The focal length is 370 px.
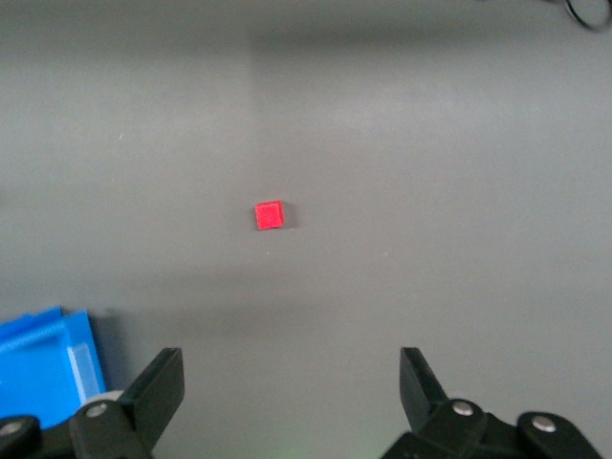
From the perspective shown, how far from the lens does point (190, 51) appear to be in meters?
0.546

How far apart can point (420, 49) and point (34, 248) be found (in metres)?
0.692

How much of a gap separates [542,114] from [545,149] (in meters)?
0.053

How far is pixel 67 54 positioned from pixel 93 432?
0.635 metres

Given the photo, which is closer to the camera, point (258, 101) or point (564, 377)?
point (258, 101)

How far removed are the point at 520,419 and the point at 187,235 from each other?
0.565 meters

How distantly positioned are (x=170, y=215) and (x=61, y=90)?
0.250 metres

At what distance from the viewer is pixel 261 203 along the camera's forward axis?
583mm

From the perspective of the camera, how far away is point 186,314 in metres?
0.630

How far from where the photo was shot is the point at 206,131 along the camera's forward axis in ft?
1.867

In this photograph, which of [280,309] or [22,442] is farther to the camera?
[280,309]

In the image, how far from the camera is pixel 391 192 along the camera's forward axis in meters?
0.579

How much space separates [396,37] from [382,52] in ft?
0.089

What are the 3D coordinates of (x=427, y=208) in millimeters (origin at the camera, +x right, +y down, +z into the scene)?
(188, -35, 582)

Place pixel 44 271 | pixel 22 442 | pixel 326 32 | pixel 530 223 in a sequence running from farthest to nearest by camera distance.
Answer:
pixel 44 271 → pixel 530 223 → pixel 326 32 → pixel 22 442

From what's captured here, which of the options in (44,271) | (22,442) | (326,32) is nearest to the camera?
(22,442)

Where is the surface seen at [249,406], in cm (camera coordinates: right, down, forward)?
(-10.6, 31.5, 65.8)

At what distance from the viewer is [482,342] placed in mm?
623

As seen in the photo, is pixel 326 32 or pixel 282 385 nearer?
pixel 326 32

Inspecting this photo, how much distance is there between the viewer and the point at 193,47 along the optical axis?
545 mm

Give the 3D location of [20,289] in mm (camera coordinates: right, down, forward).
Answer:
(-494, 100, 629)

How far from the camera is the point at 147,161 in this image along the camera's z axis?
1.903 ft

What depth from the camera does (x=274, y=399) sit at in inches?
25.74
